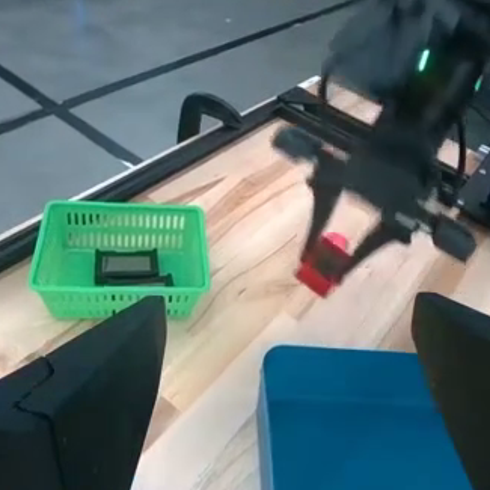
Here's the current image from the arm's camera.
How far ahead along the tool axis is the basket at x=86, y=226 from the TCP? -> I'd say 37.1 cm.
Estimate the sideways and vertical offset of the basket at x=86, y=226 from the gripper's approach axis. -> Move the gripper 18.0 cm to the left and 11.0 cm down.
